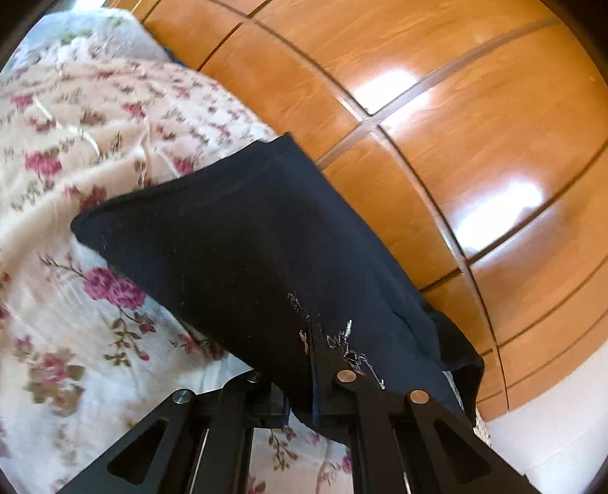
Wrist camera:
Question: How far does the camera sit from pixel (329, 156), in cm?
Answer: It's 46.3 cm away.

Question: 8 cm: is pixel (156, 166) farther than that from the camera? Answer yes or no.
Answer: Yes.

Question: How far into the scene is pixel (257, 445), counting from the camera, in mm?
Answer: It's about 88 mm away.

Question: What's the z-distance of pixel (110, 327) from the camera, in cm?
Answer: Around 7.0 cm.

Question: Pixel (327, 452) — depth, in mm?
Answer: It's about 111 mm away.

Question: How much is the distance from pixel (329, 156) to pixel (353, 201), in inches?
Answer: I get 4.2 in.

